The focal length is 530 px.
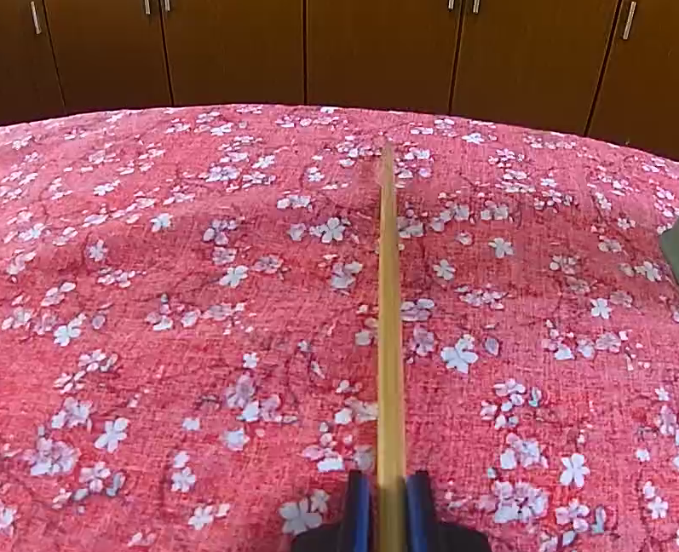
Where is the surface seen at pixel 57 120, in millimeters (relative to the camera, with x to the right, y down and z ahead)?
(-180, -106, 292)

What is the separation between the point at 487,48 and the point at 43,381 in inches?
50.00

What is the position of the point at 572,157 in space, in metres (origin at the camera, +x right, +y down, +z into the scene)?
(0.118, -0.066, 0.249)

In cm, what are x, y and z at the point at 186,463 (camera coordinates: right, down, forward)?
(-4.1, 4.7, 12.6)

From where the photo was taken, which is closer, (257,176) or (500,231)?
(500,231)

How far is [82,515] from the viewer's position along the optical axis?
0.372 feet

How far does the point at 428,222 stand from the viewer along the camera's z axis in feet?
0.662

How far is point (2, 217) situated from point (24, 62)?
1.486m

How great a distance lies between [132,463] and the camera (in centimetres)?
12.6

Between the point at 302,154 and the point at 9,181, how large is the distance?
0.160 m

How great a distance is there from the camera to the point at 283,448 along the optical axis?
0.427 feet

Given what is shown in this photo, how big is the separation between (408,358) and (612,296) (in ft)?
0.278

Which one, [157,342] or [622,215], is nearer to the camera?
[157,342]

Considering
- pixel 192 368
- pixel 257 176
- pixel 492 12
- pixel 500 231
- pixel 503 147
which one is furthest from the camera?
pixel 492 12

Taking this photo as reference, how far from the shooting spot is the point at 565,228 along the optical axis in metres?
0.203

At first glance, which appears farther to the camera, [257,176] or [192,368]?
[257,176]

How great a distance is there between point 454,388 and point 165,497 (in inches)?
3.34

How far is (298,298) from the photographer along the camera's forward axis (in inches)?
6.72

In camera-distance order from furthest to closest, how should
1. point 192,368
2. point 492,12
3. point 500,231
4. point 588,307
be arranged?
point 492,12 > point 500,231 > point 588,307 > point 192,368

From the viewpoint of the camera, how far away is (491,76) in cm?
122.2

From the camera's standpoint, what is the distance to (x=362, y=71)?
1.269m

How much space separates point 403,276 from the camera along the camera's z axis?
0.179 meters

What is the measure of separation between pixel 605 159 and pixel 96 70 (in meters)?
1.452
